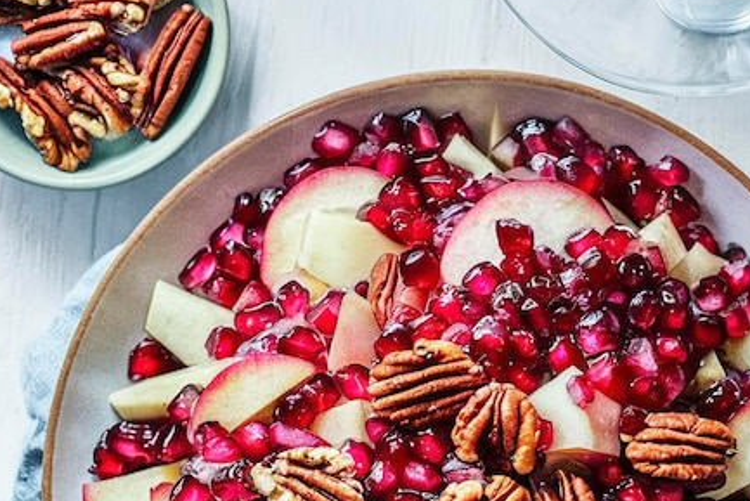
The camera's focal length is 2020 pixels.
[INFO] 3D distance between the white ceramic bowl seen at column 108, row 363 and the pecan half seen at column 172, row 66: 109 millimetres.
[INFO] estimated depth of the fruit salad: 579 millimetres.
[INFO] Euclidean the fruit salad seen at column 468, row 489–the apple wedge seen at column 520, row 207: 90 millimetres.
